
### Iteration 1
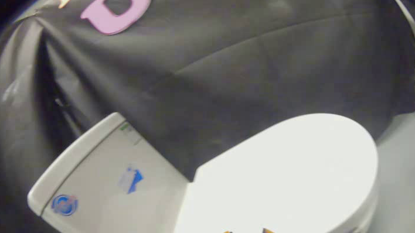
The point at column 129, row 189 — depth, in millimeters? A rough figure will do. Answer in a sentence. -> The estimated depth of the point at column 129, row 189 from the camera is 349 mm.

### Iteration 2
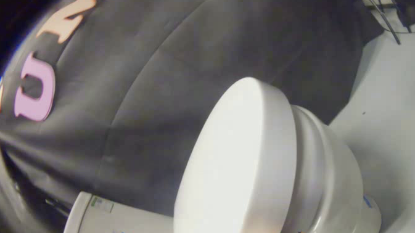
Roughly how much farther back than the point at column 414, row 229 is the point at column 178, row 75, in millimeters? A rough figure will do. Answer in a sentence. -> Behind the point at column 414, row 229, at a greater camera distance, sits the point at column 178, row 75, by 440 mm.

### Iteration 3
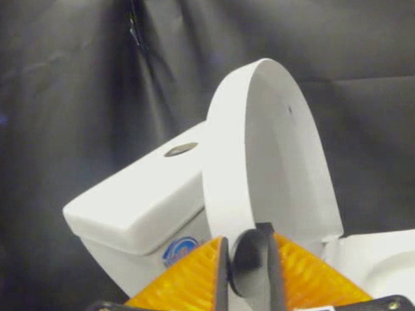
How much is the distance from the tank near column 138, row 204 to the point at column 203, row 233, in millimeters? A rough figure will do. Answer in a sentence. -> The direct distance between the tank near column 138, row 204 and the point at column 203, row 233 works out to 65 mm.
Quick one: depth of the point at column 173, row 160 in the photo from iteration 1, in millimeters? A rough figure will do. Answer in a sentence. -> The point at column 173, row 160 in the photo from iteration 1 appears at a camera distance of 831 mm.
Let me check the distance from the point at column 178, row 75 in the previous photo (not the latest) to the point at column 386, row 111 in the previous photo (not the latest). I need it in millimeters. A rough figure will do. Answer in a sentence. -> The direct distance between the point at column 178, row 75 in the previous photo (not the latest) and the point at column 386, row 111 in the previous photo (not the latest) works out to 686 mm.
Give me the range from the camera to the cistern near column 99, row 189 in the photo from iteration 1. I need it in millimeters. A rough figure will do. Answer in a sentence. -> The distance between the lens and the cistern near column 99, row 189 in the photo from iteration 1 is 291 mm.
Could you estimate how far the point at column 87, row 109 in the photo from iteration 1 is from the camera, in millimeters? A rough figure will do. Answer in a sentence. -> The distance from the camera to the point at column 87, row 109 in the photo from iteration 1 is 644 mm.
